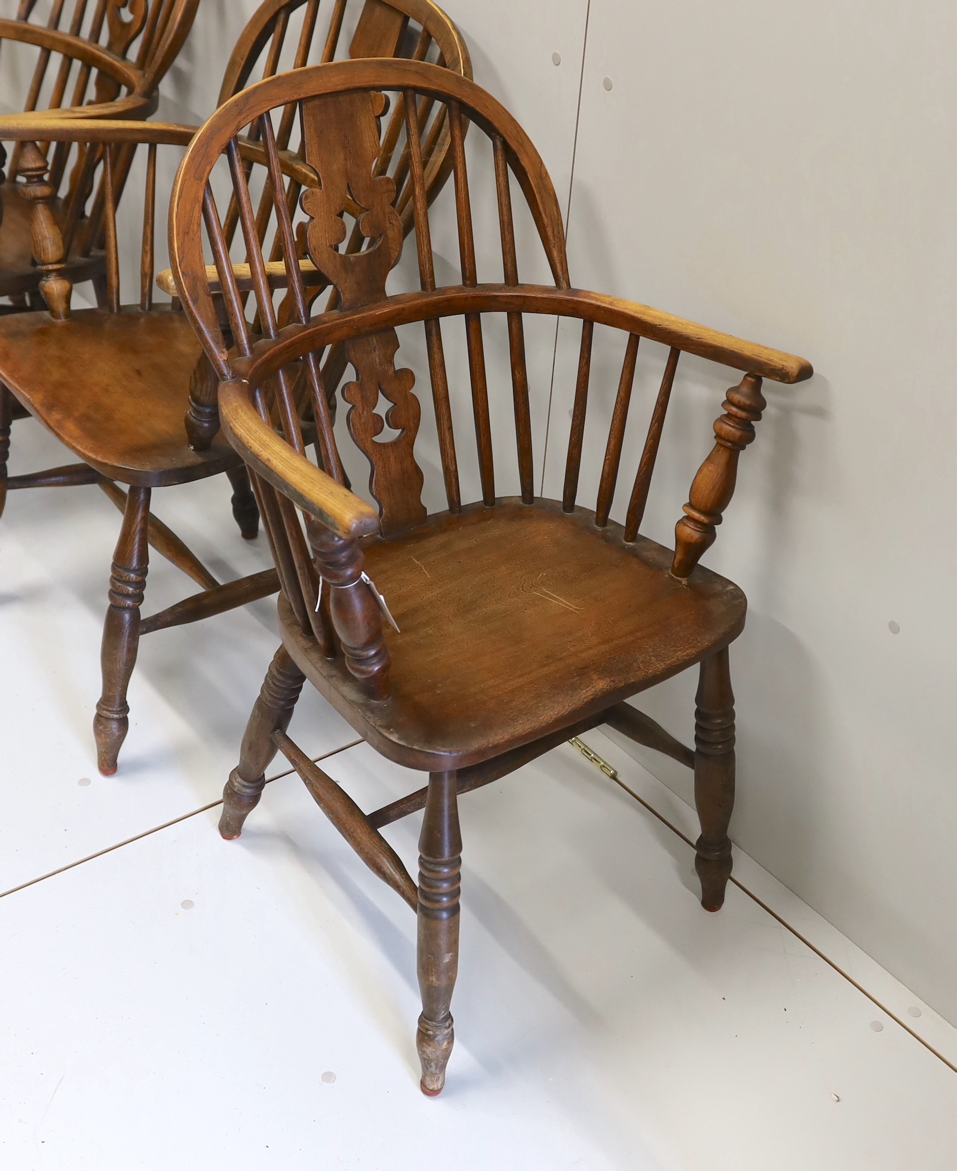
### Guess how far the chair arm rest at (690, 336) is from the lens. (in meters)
1.93

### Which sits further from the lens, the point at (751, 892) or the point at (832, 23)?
point at (751, 892)

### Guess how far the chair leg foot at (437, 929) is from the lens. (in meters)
1.86

